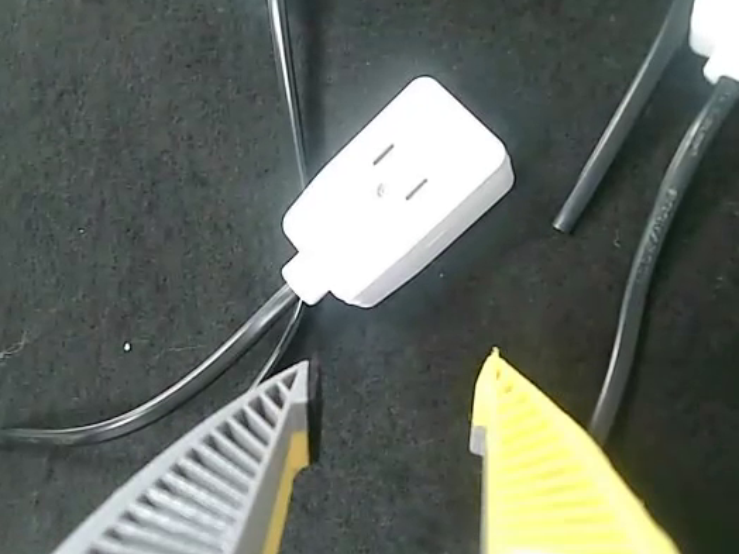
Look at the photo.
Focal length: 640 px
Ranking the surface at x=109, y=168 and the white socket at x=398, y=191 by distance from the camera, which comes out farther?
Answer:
The surface at x=109, y=168, by depth.
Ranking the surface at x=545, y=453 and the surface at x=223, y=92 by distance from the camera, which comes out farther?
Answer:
The surface at x=223, y=92, by depth.
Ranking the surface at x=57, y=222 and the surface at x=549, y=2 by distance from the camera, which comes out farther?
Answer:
The surface at x=57, y=222, by depth.
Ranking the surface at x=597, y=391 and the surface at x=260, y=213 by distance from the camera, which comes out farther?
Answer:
The surface at x=260, y=213, by depth.
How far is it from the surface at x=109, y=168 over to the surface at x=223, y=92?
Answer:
Best guess: 4.5 cm.
